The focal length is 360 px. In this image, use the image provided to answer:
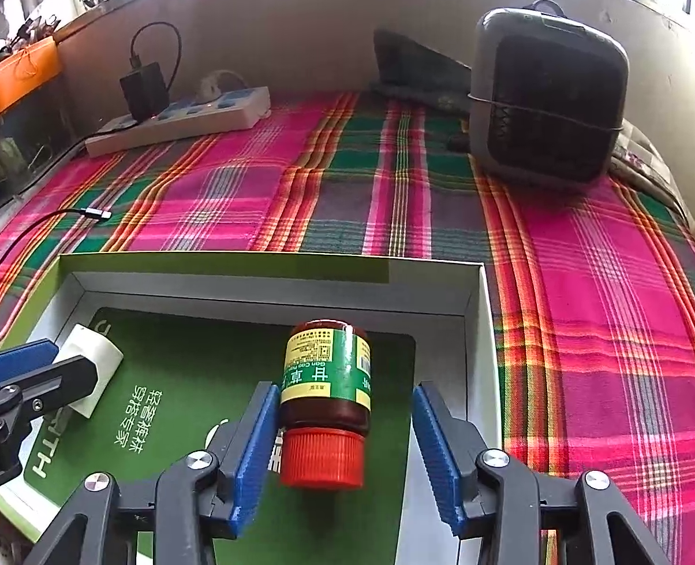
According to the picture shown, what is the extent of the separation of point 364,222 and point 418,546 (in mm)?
177

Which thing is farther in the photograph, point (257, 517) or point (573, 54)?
point (573, 54)

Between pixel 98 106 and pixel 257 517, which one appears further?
pixel 98 106

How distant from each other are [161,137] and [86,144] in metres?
0.134

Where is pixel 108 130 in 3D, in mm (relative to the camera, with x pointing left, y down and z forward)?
(317, -209, 365)

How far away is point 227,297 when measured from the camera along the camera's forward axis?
16.6 centimetres

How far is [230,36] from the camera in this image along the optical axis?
356mm

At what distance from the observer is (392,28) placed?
32.9 centimetres

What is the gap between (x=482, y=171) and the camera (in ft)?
0.843

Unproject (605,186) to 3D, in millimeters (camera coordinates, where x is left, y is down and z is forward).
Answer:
(-230, -89, 248)

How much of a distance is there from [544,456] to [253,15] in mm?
496

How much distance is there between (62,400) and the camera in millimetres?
106

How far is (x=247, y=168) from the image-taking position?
26.5 cm

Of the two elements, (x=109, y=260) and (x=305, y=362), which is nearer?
(x=305, y=362)

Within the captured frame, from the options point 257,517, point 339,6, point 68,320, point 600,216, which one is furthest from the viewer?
point 339,6

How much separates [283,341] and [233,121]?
278 millimetres

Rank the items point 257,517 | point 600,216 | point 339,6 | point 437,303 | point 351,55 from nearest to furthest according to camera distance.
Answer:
point 257,517 < point 437,303 < point 600,216 < point 339,6 < point 351,55

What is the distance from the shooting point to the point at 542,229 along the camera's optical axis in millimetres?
207

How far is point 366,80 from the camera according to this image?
0.386 meters

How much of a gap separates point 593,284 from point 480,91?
0.148m

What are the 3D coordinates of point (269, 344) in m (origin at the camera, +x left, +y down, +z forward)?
(0.036, 0.028, 0.158)

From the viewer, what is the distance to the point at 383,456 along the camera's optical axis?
121 mm

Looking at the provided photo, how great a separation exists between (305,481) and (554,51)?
0.870 ft
